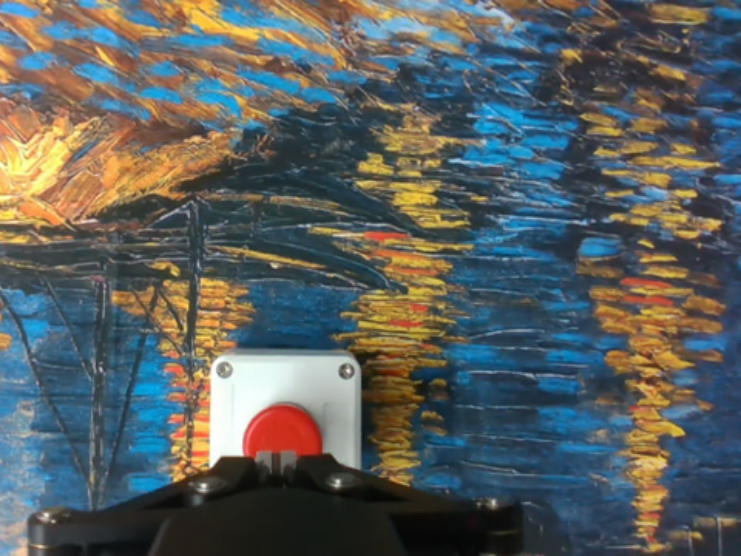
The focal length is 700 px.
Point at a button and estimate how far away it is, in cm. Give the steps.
Location: (281, 430)
Endpoints: (245, 430), (318, 428)
Size in pixels = √((318 − 245)² + (430 − 428)²) = 73 px
Actual size ≈ 2.9 cm
Distance from the camera = focal length × actual size ÷ size in pixels = 700 × 2.9 ÷ 73 = 27.8 cm
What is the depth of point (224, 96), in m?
0.370
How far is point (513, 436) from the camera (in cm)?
36.4
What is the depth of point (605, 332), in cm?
36.3
